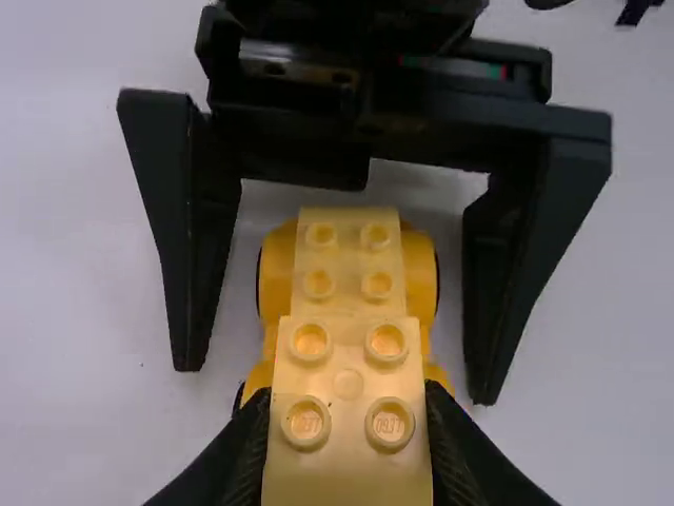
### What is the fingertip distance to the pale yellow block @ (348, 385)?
12 mm.

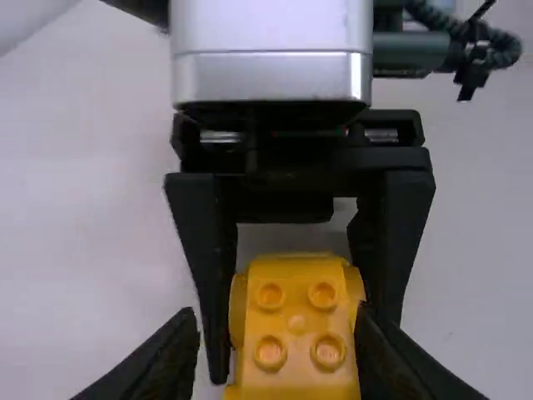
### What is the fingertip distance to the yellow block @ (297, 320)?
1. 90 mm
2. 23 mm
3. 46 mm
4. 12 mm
4

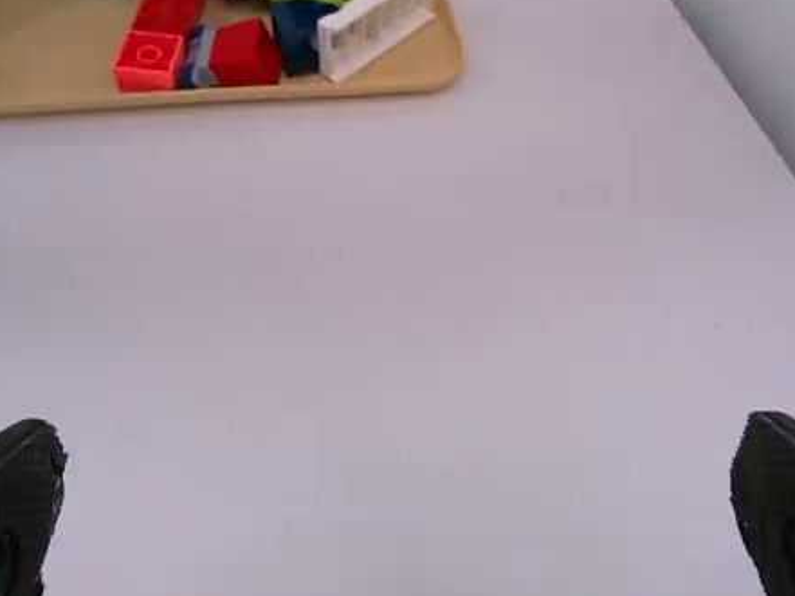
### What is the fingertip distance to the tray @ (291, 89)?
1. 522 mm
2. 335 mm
2

